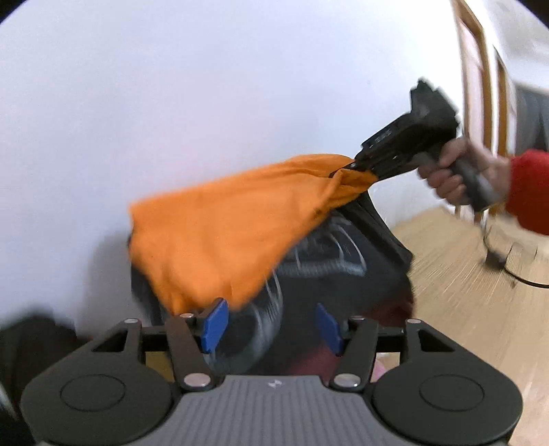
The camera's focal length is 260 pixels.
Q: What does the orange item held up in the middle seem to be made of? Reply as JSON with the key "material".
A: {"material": "fabric"}
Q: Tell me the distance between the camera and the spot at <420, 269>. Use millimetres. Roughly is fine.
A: Approx. 579 mm.
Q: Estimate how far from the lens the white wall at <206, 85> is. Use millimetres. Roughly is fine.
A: Approx. 394 mm.
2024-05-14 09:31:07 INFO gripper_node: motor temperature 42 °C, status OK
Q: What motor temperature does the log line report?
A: The log line reports a motor temperature of 42 °C.
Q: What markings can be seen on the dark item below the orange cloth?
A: Pale, blurry streaks
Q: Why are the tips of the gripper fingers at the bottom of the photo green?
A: They're blue, not green.
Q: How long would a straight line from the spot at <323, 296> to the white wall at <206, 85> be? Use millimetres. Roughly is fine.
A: Approx. 409 mm.
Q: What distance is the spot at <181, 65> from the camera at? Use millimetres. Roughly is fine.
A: Approx. 357 mm.
